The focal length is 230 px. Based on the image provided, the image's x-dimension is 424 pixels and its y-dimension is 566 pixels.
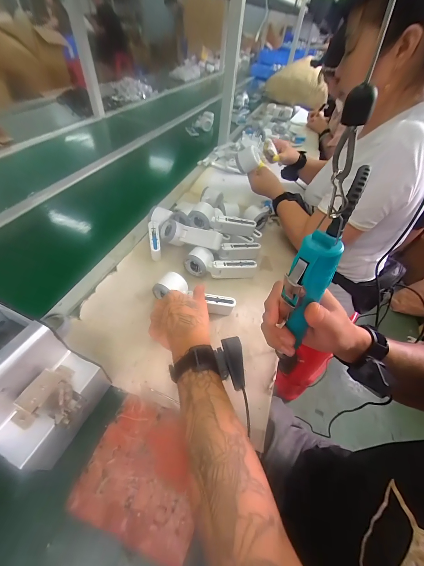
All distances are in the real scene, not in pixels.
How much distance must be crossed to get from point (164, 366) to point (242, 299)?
8.32 inches

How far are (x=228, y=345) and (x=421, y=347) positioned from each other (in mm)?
302

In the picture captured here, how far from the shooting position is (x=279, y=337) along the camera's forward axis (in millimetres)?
259

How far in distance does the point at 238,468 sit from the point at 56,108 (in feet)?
6.352

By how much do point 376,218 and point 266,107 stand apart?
137.2 cm

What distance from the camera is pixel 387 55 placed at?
1.328 ft

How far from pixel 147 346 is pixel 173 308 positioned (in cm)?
11.2

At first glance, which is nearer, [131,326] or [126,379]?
[126,379]

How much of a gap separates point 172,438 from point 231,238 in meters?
0.441

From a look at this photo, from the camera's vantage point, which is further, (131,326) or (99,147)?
(99,147)

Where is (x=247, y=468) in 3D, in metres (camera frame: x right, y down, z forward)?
(0.034, 0.178, 0.221)

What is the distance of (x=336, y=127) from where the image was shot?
1125mm

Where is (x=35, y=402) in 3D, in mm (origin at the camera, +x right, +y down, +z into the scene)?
(-202, 136, 263)

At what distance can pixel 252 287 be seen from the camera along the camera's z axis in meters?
0.527

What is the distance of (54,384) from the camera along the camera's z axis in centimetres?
28.1

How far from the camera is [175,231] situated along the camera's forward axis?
1.827ft

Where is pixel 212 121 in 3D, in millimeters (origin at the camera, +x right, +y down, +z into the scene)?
(5, -843, 1205)

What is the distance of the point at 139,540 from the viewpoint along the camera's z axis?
24.4 cm

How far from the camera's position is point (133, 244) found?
577mm

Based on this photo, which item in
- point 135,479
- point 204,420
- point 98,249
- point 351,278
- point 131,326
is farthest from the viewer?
point 98,249

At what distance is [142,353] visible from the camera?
415 mm

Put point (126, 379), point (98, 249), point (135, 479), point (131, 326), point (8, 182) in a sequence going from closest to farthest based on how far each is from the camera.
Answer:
point (135, 479) → point (126, 379) → point (131, 326) → point (98, 249) → point (8, 182)

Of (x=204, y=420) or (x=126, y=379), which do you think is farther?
(x=126, y=379)
